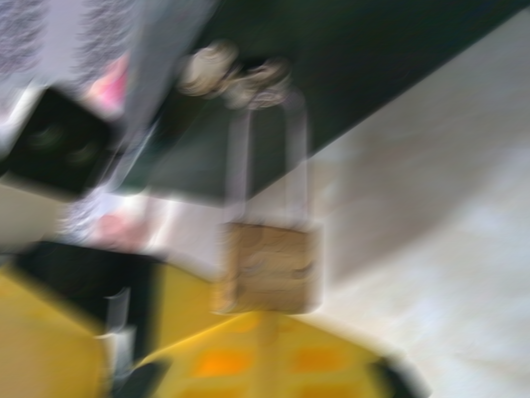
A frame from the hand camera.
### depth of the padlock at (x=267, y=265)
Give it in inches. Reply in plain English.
3.7 inches from the camera.

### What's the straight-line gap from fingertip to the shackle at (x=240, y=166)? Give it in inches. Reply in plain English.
Roughly 1.9 inches.

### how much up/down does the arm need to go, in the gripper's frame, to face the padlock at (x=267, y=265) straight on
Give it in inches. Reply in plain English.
Target offset 0.6 inches up.

